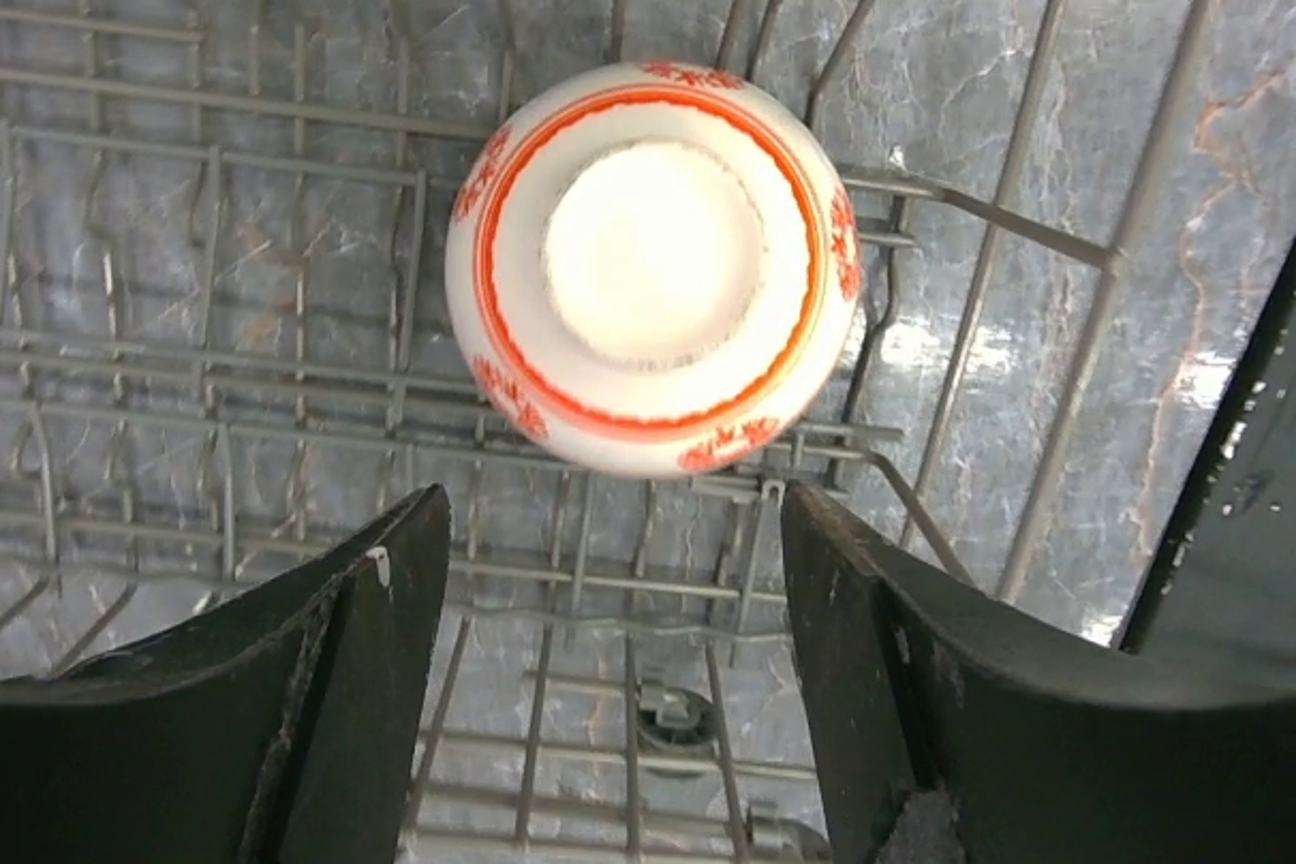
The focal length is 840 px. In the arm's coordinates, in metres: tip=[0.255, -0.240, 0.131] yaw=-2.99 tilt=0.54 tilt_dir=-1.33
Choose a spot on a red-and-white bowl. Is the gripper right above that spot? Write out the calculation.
Red-and-white bowl: pixel (651, 249)
Going straight down, the gripper lands at: (628, 410)
Offset right in the picture ~ 0.006 m
Offset up in the picture ~ 0.038 m
Picture right, in the arm's axes = (cos(yaw), sin(yaw)) = (cos(-2.99), sin(-2.99)) = (-0.989, -0.151)
Picture up, in the arm's axes = (-sin(yaw), cos(yaw)) = (0.151, -0.989)
Move = offset right * picture right + offset up * picture up = 0.006 * (-0.989, -0.151) + 0.038 * (0.151, -0.989) = (0.000, -0.038) m
Target = tip + move = (0.255, -0.240) + (0.000, -0.038) = (0.255, -0.278) m
Length of the move = sqrt(0.000**2 + (-0.038)**2) = 0.038 m
Lined up (within 0.02 m)? 0.038 >= 0.02, so no
